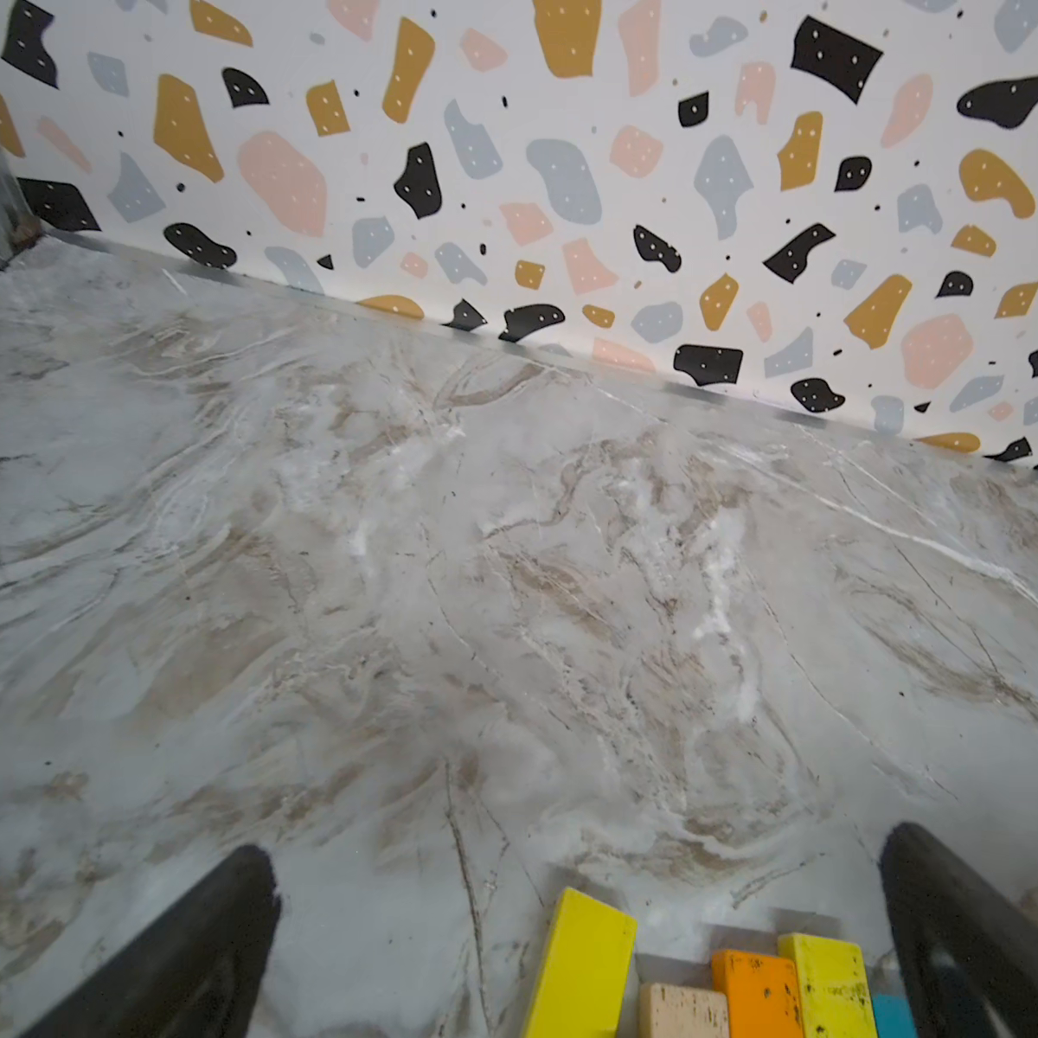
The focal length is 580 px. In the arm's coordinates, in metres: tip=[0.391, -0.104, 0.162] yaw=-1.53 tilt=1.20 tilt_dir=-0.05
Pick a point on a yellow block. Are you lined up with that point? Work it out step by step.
Yellow block: pixel (575, 996)
Where the gripper would land, going straight down: (460, 986)
Offset right in the image: about 0.039 m
Offset up in the image: about -0.004 m
Image right, in the arm's axes = (cos(yaw), sin(yaw)) = (cos(-1.53), sin(-1.53)) = (0.041, -0.999)
Image up, in the arm's axes = (-sin(yaw), cos(yaw)) = (0.999, 0.041)
Move = offset right * image right + offset up * image up = 0.039 * (0.041, -0.999) + (-0.004) * (0.999, 0.041) = (-0.002, -0.039) m
Goal = tip + move = (0.391, -0.104) + (-0.002, -0.039) = (0.389, -0.143) m
Distance to move = sqrt((-0.002)^2 + (-0.039)^2) = 0.039 m
Lined up (within 0.02 m)? 0.039 >= 0.02, so no
